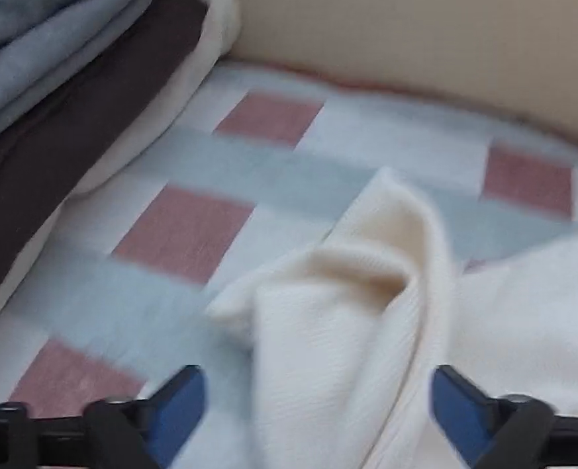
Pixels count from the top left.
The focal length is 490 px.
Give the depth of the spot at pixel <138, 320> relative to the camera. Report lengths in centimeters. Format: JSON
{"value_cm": 26.0}
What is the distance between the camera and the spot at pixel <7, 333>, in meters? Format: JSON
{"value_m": 0.253}
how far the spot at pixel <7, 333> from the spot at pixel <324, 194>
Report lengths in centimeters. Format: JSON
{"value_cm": 21.7}
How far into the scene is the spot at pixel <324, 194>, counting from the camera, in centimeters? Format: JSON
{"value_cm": 32.3}
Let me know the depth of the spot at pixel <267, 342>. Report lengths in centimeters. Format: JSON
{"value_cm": 21.5}
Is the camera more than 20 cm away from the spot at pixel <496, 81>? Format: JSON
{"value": true}
